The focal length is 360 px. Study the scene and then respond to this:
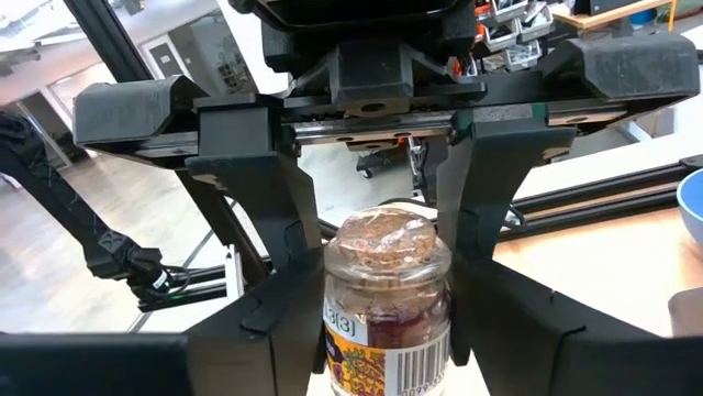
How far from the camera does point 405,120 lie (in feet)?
0.367

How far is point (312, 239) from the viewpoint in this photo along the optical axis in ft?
0.390

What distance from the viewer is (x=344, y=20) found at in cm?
9.3

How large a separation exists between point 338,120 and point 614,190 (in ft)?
1.686

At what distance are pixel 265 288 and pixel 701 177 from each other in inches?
20.77

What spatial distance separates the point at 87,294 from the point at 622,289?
8.863 ft

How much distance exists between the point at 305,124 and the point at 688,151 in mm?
624

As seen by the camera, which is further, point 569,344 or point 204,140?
point 204,140

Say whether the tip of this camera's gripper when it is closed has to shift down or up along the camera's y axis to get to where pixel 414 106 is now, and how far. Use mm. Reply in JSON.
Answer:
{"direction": "up", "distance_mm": 47}

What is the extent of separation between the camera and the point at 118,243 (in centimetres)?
63.2

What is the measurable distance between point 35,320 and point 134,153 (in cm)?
285.0

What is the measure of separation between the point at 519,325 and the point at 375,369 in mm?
39

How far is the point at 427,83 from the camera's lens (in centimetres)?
10.6

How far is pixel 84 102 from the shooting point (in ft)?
0.318

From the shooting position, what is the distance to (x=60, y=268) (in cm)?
260.4

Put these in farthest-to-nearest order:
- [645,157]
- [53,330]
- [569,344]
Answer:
[53,330]
[645,157]
[569,344]

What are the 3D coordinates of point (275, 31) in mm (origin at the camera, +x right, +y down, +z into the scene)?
(-22, -48, 100)

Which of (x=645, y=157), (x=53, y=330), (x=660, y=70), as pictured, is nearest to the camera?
(x=660, y=70)

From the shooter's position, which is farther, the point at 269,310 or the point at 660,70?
the point at 660,70

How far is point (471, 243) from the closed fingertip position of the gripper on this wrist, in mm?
27

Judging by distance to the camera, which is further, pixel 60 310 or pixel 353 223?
pixel 60 310

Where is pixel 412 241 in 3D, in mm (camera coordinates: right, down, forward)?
(16, 11, 97)

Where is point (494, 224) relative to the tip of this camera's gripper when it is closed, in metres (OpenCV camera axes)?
(0.034, -0.011, 0.003)

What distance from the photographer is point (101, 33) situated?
1.390 ft

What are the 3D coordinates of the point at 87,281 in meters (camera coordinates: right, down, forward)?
(-1.770, 0.539, 2.336)

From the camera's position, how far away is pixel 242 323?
6.1 centimetres

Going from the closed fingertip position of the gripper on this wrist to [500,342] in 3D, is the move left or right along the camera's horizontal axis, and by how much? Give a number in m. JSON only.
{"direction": "right", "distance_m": 0.022}
